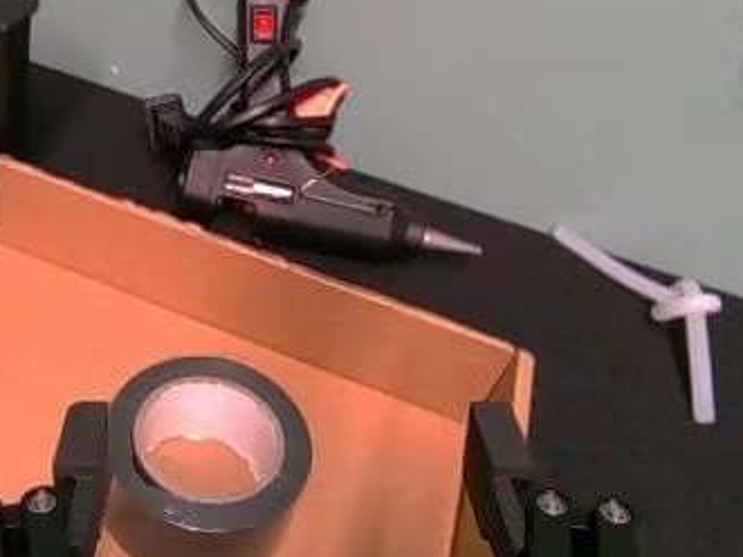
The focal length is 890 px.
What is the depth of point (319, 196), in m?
0.350
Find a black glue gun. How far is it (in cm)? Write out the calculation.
Location: (257, 156)
Opposite edges: (183, 202), (344, 96)
Apparent size = sqrt((344 - 183)**2 + (202 - 96)**2) = 193 px
Real size ~ 7.8 cm
Distance from the camera = focal length * real size / apparent size = 890 * 7.8 / 193 = 36.0 cm
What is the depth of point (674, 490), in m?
0.296
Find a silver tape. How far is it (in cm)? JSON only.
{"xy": [196, 526], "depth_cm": 22.7}
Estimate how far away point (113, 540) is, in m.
0.248
